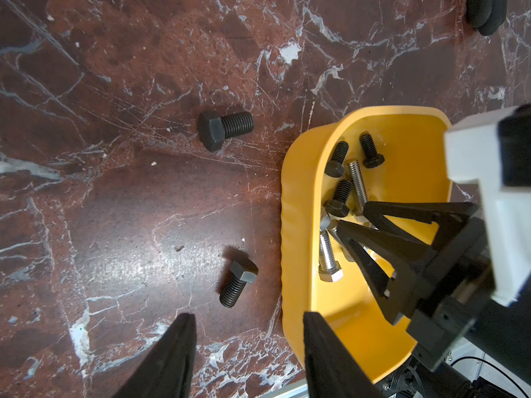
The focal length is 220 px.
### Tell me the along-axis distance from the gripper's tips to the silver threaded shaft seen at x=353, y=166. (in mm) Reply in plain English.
The forward distance from the fingertips along the approach axis to the silver threaded shaft seen at x=353, y=166 is 153 mm.

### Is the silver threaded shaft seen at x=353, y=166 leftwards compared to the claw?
no

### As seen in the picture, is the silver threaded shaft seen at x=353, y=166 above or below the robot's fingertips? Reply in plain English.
The silver threaded shaft seen at x=353, y=166 appears above the robot's fingertips in the picture.

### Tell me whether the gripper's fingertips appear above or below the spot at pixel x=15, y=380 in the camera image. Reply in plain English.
In the camera image, the gripper's fingertips are above the spot at pixel x=15, y=380.

